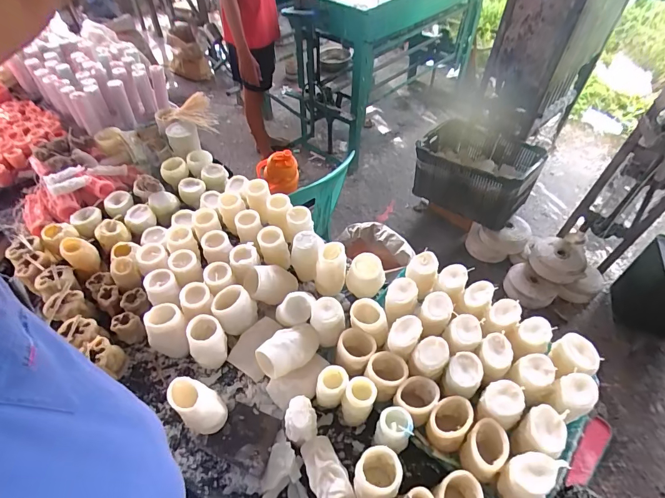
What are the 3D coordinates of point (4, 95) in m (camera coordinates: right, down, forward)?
(-1.137, -0.534, 1.309)

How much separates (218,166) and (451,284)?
2.256 ft

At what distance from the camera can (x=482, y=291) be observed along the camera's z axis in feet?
2.472

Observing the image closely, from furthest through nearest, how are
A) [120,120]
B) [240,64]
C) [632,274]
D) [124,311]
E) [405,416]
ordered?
1. [632,274]
2. [240,64]
3. [120,120]
4. [124,311]
5. [405,416]

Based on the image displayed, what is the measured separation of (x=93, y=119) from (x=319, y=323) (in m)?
0.957

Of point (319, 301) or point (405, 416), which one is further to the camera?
point (319, 301)

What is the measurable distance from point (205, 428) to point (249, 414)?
0.086 m

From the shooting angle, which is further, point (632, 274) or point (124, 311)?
point (632, 274)

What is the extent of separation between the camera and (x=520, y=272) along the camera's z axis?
163.7 centimetres

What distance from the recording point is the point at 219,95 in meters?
2.496

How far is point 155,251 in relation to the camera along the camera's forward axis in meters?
0.809

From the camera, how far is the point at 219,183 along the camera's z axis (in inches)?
40.10

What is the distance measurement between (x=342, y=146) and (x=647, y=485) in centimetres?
196.4

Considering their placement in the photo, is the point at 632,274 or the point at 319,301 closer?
the point at 319,301

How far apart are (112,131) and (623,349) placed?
194.6 cm

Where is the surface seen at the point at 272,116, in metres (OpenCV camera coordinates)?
(-0.359, -0.799, 2.269)

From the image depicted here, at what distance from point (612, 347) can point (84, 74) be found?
210.8 cm

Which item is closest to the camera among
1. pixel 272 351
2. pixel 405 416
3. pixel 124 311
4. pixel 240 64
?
pixel 405 416

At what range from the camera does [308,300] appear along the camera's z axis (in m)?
0.743

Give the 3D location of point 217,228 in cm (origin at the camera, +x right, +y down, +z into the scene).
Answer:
(-26.8, -4.9, 87.7)

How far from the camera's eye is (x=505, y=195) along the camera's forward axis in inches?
61.58

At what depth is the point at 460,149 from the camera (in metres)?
1.847

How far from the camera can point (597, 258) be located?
1.706 meters
